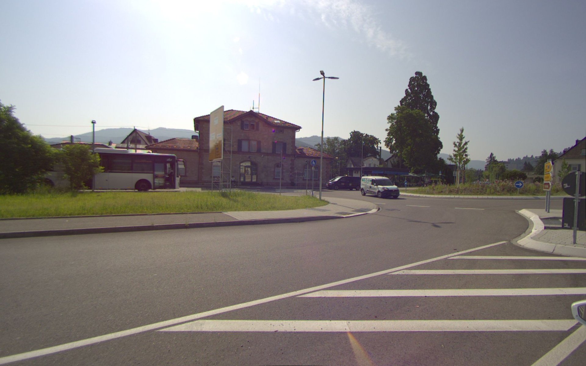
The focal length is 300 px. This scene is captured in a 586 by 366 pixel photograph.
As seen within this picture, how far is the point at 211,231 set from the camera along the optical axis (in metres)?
8.86

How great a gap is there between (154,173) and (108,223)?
1558 centimetres

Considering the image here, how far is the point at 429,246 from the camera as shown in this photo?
22.9ft

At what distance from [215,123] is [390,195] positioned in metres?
15.2

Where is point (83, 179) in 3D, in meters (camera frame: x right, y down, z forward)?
(-13.18, -0.37, 18.71)

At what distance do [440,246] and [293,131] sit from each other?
39831 mm

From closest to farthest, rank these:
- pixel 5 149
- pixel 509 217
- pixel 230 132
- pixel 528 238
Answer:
pixel 528 238, pixel 509 217, pixel 5 149, pixel 230 132

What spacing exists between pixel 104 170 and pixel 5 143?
655 centimetres

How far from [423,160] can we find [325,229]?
64.3 metres

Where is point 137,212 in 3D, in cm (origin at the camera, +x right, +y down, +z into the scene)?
(-573, 95, 1093)

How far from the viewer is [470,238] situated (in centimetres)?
817

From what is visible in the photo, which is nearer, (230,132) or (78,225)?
(78,225)

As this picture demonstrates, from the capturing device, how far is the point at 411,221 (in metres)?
11.5

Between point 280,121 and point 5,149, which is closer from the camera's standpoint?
point 5,149

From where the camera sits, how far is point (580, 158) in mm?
78466

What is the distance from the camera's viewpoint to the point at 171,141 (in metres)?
41.3

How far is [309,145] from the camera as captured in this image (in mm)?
49368

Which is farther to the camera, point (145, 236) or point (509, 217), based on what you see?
point (509, 217)

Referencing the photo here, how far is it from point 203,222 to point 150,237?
101 inches

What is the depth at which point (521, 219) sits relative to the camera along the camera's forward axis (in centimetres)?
1200

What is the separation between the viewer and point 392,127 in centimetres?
6505

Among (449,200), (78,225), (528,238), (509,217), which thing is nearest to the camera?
(528,238)

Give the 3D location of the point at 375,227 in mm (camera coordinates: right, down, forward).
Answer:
(2695, 1352, 10093)
